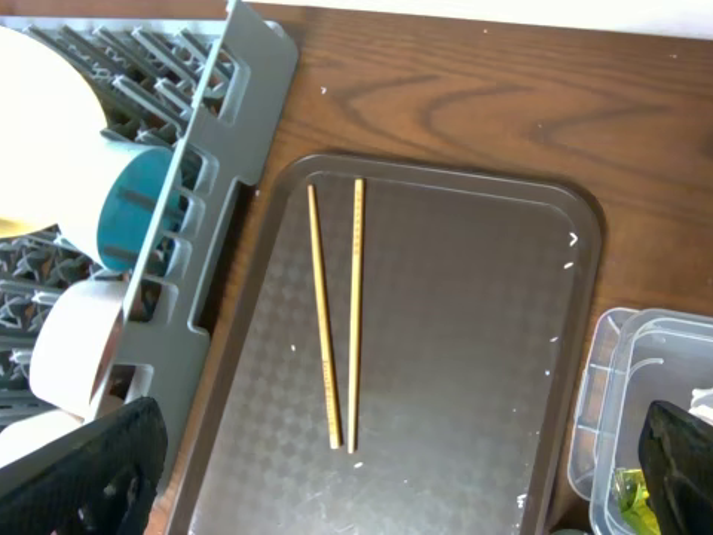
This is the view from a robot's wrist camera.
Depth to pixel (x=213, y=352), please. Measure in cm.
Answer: 47.8 cm
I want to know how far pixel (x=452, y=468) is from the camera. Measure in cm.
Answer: 36.9 cm
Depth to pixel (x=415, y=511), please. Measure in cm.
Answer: 37.3 cm
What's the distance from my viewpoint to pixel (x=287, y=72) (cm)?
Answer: 50.8 cm
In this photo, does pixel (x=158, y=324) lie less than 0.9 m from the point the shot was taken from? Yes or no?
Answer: yes
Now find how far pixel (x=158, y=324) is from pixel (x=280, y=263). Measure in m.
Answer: 0.117 m
